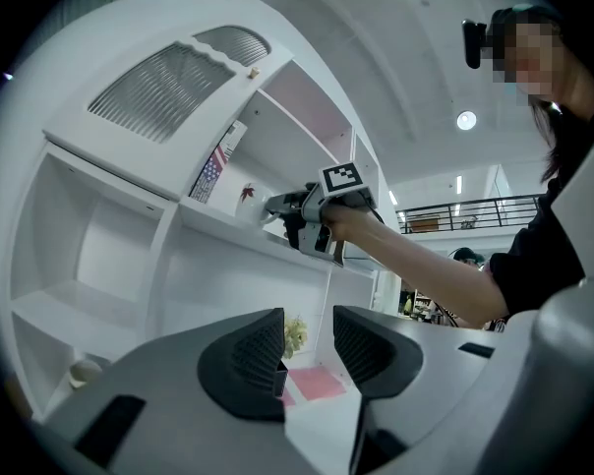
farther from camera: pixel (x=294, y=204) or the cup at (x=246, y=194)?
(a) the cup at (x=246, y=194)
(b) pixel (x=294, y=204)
(a) the cup at (x=246, y=194)
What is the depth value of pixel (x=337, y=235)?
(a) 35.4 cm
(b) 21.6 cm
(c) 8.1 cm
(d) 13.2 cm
(b) 21.6 cm
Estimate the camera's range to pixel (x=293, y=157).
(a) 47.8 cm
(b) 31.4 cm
(a) 47.8 cm
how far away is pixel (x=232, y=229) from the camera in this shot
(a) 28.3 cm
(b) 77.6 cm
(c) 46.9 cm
(a) 28.3 cm
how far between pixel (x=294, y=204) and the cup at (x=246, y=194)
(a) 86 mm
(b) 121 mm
(b) 121 mm
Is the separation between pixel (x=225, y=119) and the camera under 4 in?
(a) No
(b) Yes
(a) No
